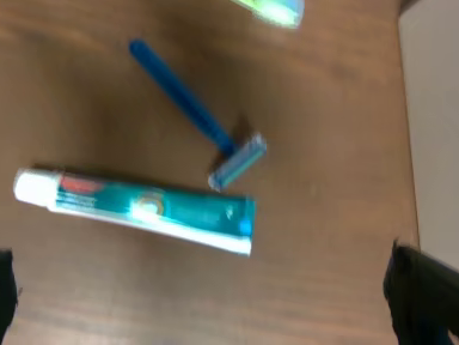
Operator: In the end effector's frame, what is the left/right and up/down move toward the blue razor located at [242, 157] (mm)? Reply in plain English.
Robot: To center the blue razor located at [242, 157] on the tool axis, the gripper moves 32 mm right and 55 mm down.
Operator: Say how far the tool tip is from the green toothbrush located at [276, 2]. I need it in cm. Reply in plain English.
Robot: The separation between the fingertips and the green toothbrush located at [276, 2] measures 24.2 cm.
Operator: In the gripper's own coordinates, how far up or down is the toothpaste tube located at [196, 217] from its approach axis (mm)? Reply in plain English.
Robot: The up/down move of the end effector in its own frame that lines it up with the toothpaste tube located at [196, 217] is 83 mm down.
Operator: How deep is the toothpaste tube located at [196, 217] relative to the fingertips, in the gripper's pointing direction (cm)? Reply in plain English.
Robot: In the pointing direction, the distance still to close between the jaws and the toothpaste tube located at [196, 217] is 12.3 cm.
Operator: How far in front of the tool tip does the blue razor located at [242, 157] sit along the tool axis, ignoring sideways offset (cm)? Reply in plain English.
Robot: The along-axis distance from the fingertips to the blue razor located at [242, 157] works out to 14.8 cm.
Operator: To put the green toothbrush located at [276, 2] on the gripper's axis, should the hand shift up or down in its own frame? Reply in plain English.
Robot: In the tool frame, the vertical direction toward the green toothbrush located at [276, 2] is up.
